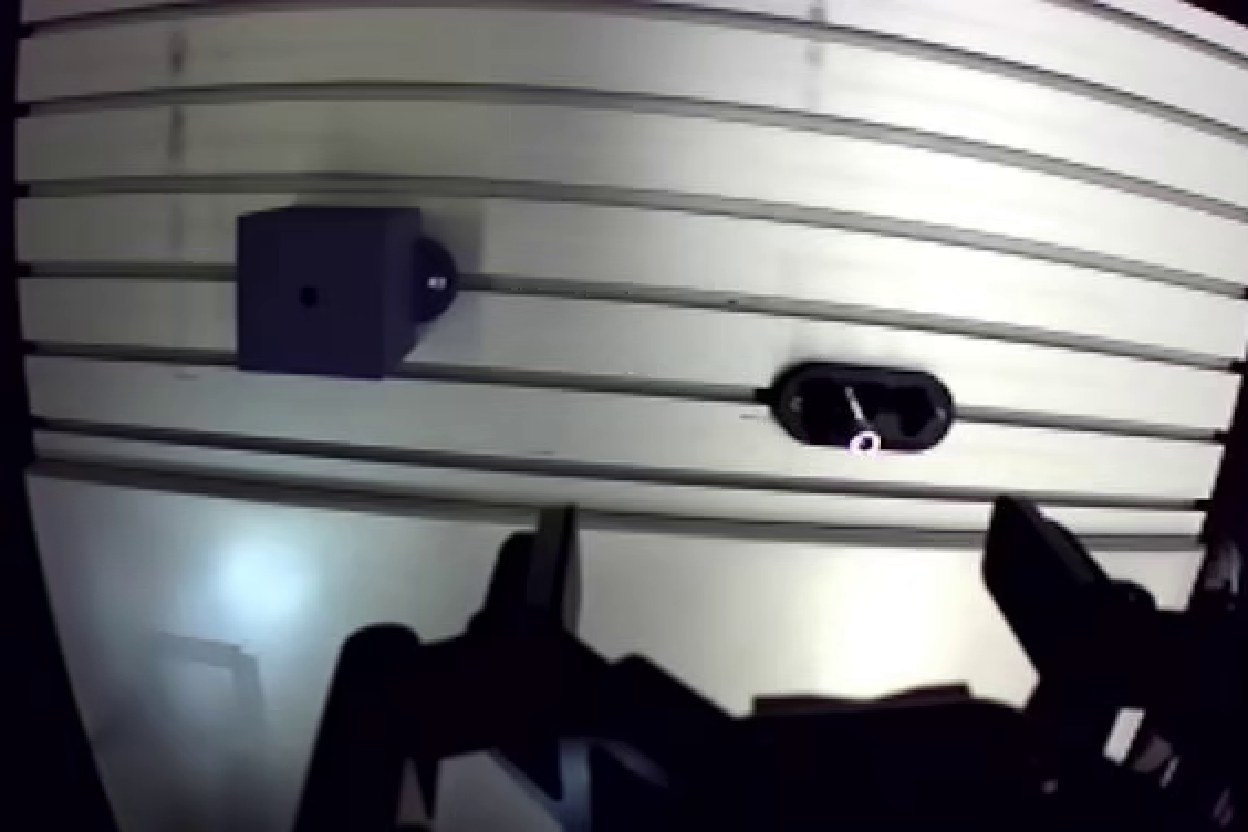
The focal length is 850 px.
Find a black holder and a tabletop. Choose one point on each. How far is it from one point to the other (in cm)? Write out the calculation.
Black holder: at (926, 414), depth ≈ 43.5 cm
Tabletop: at (656, 136), depth ≈ 41.5 cm
Gap in the image plane ≈ 20.2 cm
Depth gap = 43.5 - 41.5 = 2.0 cm
Distance = sqrt(gap in the image plane^2 + depth gap^2) = sqrt(20.2^2 + 2.0^2) = 20.3 cm
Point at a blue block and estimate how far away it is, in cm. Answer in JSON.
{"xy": [324, 290], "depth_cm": 36.5}
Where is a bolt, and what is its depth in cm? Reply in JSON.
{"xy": [855, 417], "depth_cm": 43.3}
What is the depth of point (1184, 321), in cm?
45.3
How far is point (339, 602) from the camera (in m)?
0.48
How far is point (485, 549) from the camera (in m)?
0.47
